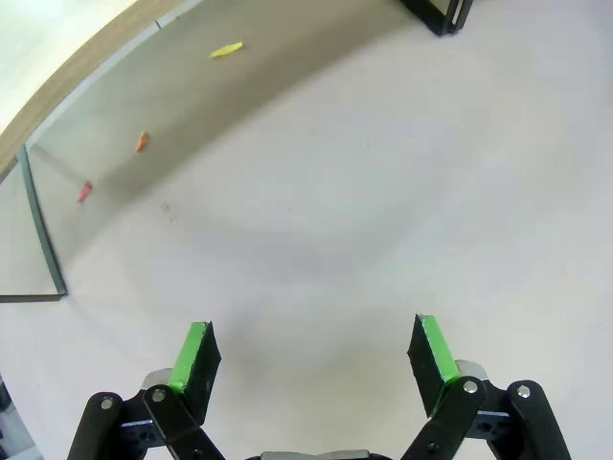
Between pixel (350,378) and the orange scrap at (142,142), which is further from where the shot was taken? orange scrap at (142,142)
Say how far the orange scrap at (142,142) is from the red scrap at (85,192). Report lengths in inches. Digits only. 2.9
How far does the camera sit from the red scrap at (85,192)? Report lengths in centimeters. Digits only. 27.6
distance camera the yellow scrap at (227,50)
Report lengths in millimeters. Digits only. 267
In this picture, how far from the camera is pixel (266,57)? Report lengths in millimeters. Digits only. 261
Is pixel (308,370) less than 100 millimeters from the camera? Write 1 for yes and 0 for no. 0
